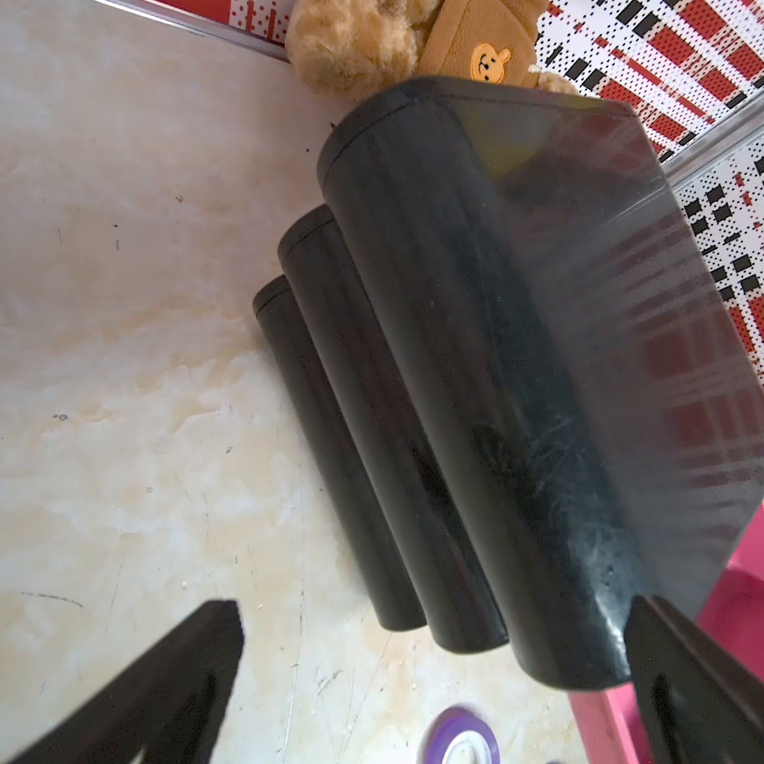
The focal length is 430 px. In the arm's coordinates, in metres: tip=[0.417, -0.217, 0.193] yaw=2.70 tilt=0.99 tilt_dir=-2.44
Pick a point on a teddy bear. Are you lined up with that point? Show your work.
Teddy bear: at (356, 46)
Going straight down, the gripper lands at: (251, 589)
Offset right in the picture ~ 0.000 m
Offset up in the picture ~ 0.306 m
Picture right, in the arm's axes = (cos(yaw), sin(yaw)) = (cos(2.70), sin(2.70)) = (-0.904, 0.427)
Picture up, in the arm's axes = (-sin(yaw), cos(yaw)) = (-0.427, -0.904)
Move = offset right * picture right + offset up * picture up = 0.000 * (-0.904, 0.427) + 0.306 * (-0.427, -0.904) = (-0.131, -0.277) m
New position = tip + move = (0.417, -0.217) + (-0.131, -0.277) = (0.286, -0.494) m
Distance to move = sqrt((-0.131)**2 + (-0.277)**2) = 0.306 m
Lined up (within 0.02 m)? 0.306 >= 0.02, so no
